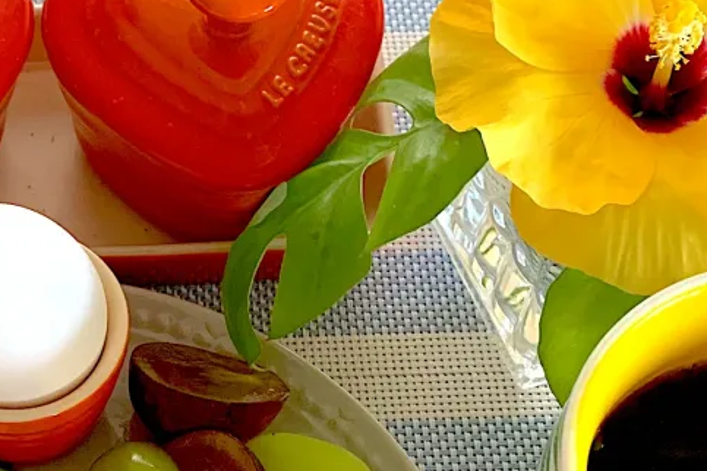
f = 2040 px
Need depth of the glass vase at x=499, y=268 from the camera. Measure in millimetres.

Approx. 584 mm.

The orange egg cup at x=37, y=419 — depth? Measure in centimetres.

Approx. 54.6 cm.

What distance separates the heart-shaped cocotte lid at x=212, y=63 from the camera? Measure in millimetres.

Approx. 559 mm.

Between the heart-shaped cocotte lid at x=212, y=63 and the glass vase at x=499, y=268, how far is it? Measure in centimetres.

Approx. 10.2 cm.

